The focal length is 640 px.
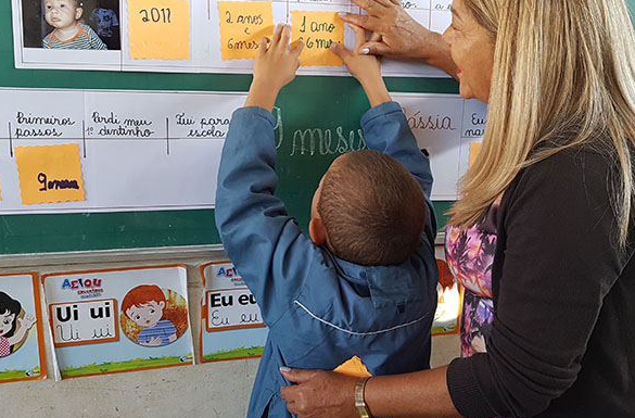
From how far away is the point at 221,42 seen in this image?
1.38m

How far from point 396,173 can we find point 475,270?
212 millimetres

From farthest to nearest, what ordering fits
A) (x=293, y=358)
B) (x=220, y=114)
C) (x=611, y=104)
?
(x=220, y=114), (x=293, y=358), (x=611, y=104)

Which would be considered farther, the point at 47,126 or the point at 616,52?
the point at 47,126

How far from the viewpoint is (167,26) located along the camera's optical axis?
53.0 inches

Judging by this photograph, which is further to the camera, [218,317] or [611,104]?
[218,317]

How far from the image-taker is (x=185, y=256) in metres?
1.48

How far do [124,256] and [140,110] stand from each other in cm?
32

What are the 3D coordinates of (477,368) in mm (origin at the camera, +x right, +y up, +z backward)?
(244, -244, -985)

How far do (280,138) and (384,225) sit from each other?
485 millimetres

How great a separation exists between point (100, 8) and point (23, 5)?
0.47 feet

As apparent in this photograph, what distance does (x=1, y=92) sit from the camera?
4.26 feet

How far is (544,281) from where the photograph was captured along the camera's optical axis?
86 cm

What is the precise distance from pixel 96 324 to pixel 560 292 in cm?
106

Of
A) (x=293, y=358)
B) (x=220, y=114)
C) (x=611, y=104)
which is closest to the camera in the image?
(x=611, y=104)

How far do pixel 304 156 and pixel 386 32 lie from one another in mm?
339

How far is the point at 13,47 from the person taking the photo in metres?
1.29

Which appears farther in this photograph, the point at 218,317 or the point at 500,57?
the point at 218,317

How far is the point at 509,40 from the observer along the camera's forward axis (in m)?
0.94

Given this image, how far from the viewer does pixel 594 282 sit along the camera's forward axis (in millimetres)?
855

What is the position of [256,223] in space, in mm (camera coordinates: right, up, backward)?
(-105, -24, -1116)

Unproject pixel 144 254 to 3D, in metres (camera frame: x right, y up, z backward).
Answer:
(-0.38, -0.10, -1.44)

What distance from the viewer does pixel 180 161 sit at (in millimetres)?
1413
